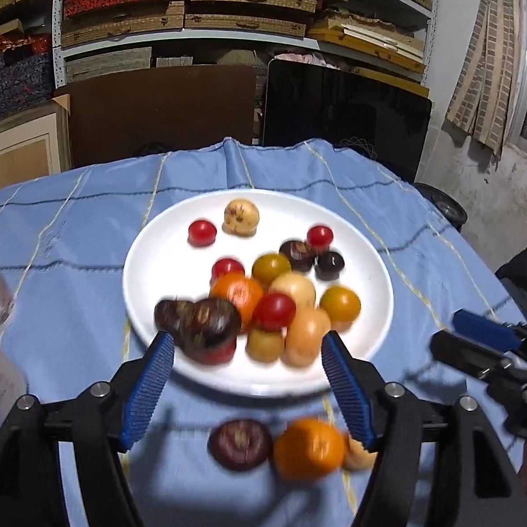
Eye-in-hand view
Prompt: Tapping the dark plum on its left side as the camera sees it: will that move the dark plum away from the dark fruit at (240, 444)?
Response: yes

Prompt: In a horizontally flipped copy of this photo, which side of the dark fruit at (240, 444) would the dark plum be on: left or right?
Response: left

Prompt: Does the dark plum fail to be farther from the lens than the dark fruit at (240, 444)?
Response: no

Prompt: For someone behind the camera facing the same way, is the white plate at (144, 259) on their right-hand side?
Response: no

